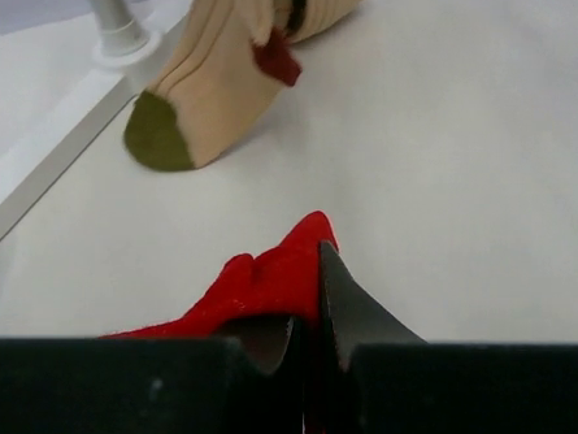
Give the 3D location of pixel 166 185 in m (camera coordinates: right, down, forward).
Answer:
(-0.075, -0.020, 0.323)

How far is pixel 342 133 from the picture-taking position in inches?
12.67

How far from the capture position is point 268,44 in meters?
0.257

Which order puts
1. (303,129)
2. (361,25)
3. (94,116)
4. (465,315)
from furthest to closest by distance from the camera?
(361,25)
(94,116)
(303,129)
(465,315)

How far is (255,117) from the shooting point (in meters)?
0.324

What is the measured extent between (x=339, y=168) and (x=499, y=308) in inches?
4.80

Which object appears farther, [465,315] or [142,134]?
[142,134]

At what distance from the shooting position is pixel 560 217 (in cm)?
25.5

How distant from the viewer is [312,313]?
9.5 centimetres

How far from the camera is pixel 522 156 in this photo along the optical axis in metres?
0.284

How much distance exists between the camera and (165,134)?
340mm

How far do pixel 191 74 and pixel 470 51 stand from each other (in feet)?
0.637

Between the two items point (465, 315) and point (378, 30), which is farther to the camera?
point (378, 30)

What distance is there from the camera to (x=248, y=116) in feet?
1.064

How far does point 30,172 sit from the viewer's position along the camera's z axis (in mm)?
326

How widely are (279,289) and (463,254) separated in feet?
0.566

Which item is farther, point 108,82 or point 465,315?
point 108,82

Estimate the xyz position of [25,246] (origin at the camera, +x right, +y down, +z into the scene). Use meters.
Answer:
(-0.156, 0.017, 0.314)

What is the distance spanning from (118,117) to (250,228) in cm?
15.2

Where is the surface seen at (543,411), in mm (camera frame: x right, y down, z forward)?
(16, 12, 31)

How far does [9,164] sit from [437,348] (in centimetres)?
35.3

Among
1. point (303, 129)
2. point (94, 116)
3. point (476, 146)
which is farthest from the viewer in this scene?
point (94, 116)

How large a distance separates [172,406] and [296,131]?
0.305 meters
